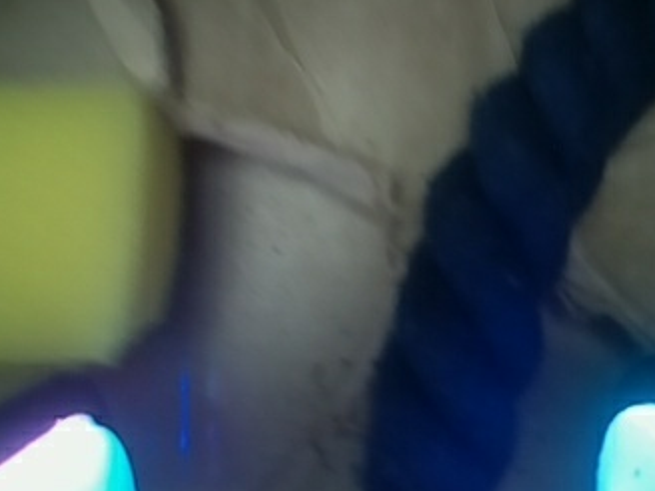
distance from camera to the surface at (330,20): 81 millimetres
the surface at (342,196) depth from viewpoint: 84 millimetres
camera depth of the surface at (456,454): 68 millimetres
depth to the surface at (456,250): 69 millimetres
